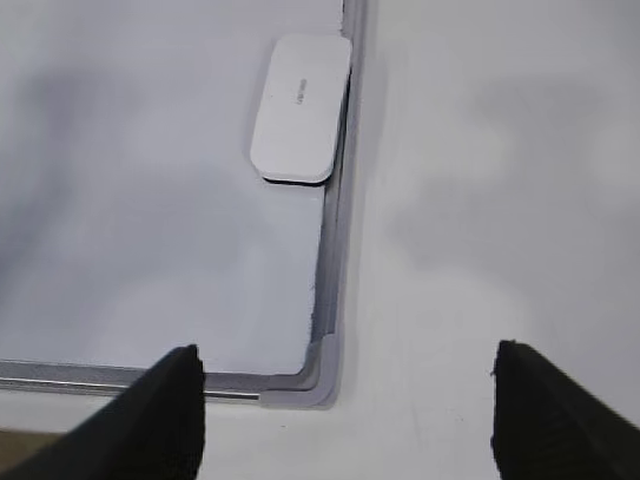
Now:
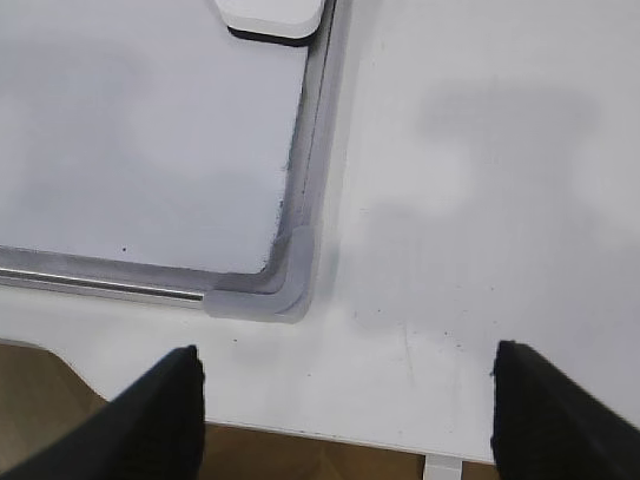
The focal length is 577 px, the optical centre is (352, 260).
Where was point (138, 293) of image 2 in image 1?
[209, 395]
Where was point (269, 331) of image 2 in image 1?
[309, 418]
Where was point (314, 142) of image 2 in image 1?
[333, 263]
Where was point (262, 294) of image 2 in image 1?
[301, 391]
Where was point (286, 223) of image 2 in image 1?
[317, 331]
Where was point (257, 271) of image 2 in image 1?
[297, 372]
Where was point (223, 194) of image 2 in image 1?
[267, 310]
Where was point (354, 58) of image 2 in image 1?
[360, 189]
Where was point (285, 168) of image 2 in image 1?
[313, 287]
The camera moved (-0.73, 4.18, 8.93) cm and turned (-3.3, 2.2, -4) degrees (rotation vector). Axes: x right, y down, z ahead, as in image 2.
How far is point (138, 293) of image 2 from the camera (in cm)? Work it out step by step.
Same point in image 1: (209, 395)
Lens distortion: small
With the camera's turn undone = (209, 395) rotated by (3.3, -2.2, 4) degrees = (179, 351)
Shift in y = 351 − 293 = 58 px
Pixels from centre = 351 − 260 = 91 px
Depth = (focal length × move down − pixels from centre × move ahead) ÷ shift = (577 × 4.18 − 91 × 8.93) ÷ 58 = (2411.86 − 812.63) ÷ 58 = 1599.23 ÷ 58 = 27.6 cm
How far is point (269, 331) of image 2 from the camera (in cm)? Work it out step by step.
Same point in image 1: (309, 418)
Lens distortion: small
With the camera's turn undone = (309, 418) rotated by (3.3, -2.2, 4) degrees = (278, 379)
Shift in y = 379 − 331 = 48 px
Pixels from centre = 379 − 260 = 119 px
Depth = (focal length × move down − pixels from centre × move ahead) ÷ shift = (577 × 4.18 − 119 × 8.93) ÷ 48 = (2411.86 − 1062.67) ÷ 48 = 1349.19 ÷ 48 = 28.1 cm
